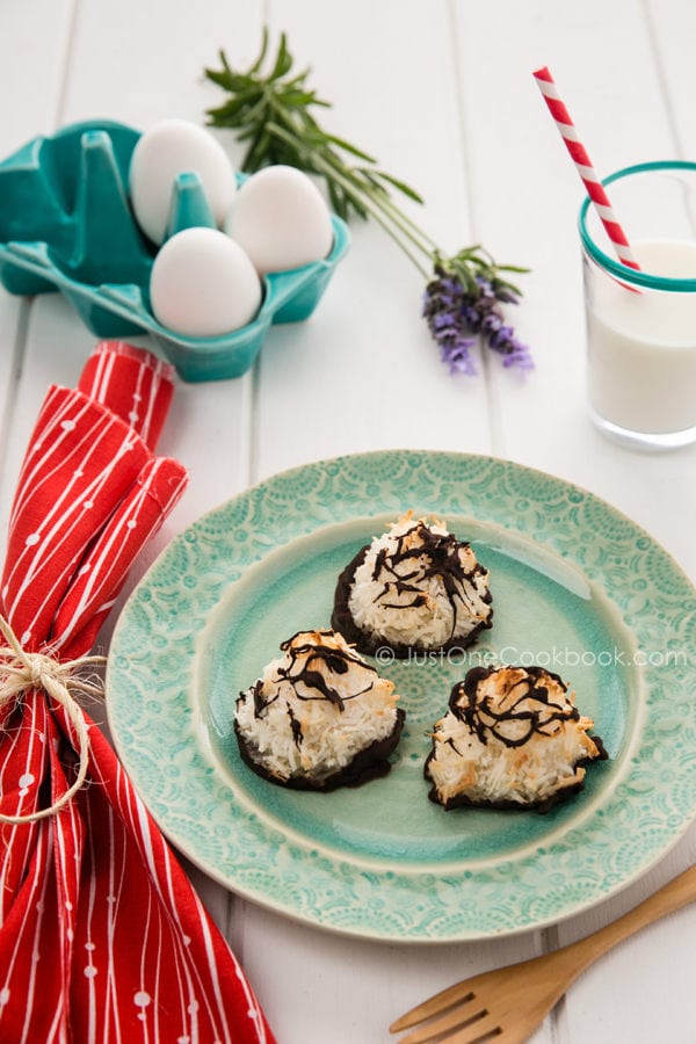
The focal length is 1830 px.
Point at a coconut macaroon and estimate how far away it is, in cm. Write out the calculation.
Position in the image: (510, 742)
Endpoints: (427, 761), (592, 722)
Span in the image = √((592 − 427)² + (761 − 722)²) = 170 px
Actual span ≈ 5.7 cm
Distance = focal length × actual span ÷ span in the image = 1830 × 5.7 ÷ 170 = 61.4 cm
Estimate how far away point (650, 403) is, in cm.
75.1
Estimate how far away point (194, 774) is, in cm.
63.3
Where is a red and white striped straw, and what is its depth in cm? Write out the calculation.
Position in the image: (585, 166)
Endpoints: (538, 69), (631, 266)
Span in the image = √((631 − 538)² + (266 − 69)²) = 218 px
Actual span ≈ 8.5 cm
Distance = focal length × actual span ÷ span in the image = 1830 × 8.5 ÷ 218 = 71.4 cm
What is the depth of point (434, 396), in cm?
79.3
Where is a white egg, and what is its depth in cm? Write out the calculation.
Position in the image: (171, 162)
Endpoints: (132, 208), (217, 140)
Span in the image = √((217 − 132)² + (208 − 140)²) = 109 px
Actual span ≈ 4.8 cm
Distance = focal length × actual span ÷ span in the image = 1830 × 4.8 ÷ 109 = 80.6 cm
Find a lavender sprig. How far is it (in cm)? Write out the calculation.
Position in the image: (364, 198)
Endpoints: (220, 52), (531, 365)
Span in the image = √((531 − 220)² + (365 − 52)²) = 441 px
Actual span ≈ 20.8 cm
Distance = focal length × actual span ÷ span in the image = 1830 × 20.8 ÷ 441 = 86.3 cm
